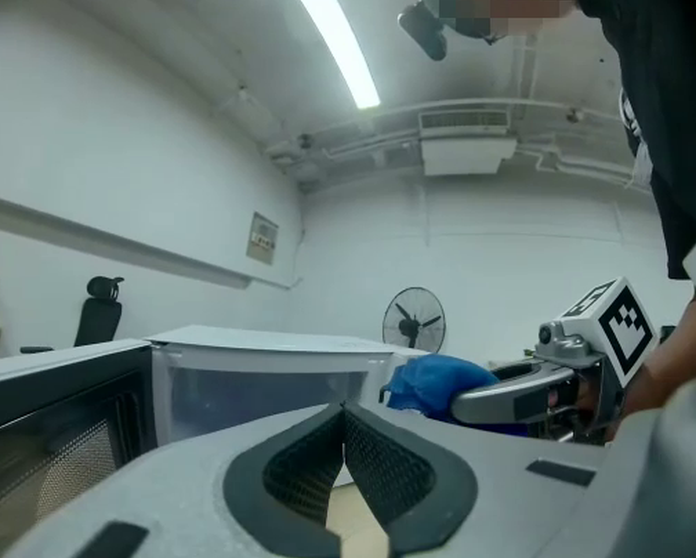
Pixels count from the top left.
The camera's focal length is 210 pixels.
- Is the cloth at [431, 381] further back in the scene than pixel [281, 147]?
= no
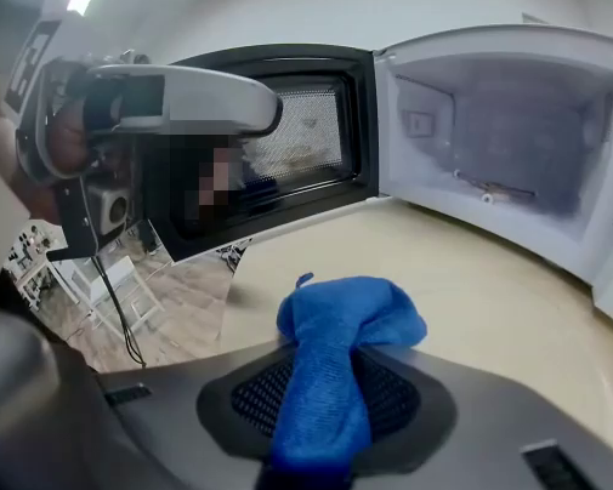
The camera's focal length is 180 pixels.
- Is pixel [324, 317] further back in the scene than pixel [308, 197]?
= no
